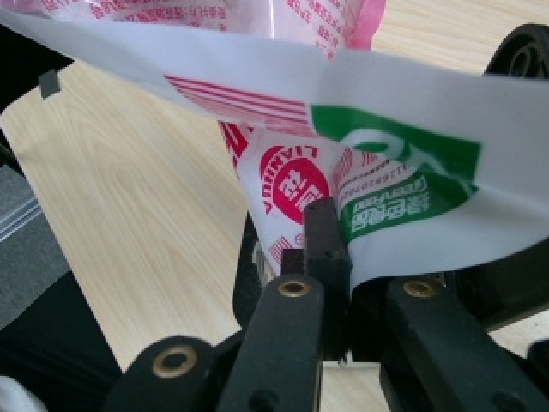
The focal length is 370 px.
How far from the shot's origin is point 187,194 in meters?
0.305

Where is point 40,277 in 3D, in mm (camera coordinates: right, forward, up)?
(-655, 1095, -200)

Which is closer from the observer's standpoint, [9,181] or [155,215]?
[155,215]

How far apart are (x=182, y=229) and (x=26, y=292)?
1026 mm

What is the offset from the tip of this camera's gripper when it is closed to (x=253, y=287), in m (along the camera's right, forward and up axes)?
(-0.026, 0.045, -0.027)

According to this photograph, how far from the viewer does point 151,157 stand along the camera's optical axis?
33.9cm

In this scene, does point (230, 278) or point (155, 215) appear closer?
point (230, 278)

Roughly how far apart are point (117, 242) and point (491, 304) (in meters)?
0.276

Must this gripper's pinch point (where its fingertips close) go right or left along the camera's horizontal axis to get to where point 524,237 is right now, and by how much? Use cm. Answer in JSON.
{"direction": "right", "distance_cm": 2.5}

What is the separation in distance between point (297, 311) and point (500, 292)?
55mm

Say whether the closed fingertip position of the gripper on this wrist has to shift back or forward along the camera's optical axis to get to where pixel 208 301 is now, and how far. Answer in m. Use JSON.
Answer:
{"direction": "forward", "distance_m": 0.141}

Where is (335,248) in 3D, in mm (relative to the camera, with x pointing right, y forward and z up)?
(14, 86, -10)

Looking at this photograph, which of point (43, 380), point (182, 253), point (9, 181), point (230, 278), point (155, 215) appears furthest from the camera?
point (9, 181)

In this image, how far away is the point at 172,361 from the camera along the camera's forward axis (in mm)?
60

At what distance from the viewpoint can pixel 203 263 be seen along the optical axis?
0.268 metres

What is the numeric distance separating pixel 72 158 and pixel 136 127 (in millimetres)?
66

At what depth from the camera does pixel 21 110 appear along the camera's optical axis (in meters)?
0.433

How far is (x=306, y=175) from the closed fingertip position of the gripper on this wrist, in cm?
3.1

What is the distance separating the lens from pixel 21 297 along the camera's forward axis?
107.5 cm

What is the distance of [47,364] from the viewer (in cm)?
34.7

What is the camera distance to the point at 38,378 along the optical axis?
34.3 centimetres

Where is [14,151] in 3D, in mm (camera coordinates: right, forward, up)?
(-262, 396, 55)

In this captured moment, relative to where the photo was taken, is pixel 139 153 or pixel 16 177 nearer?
pixel 139 153

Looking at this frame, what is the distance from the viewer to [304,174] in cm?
13.6

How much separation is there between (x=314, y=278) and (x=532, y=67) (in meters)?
0.077

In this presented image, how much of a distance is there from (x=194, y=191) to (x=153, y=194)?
0.122 ft

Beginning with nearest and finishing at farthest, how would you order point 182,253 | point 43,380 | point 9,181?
point 182,253, point 43,380, point 9,181
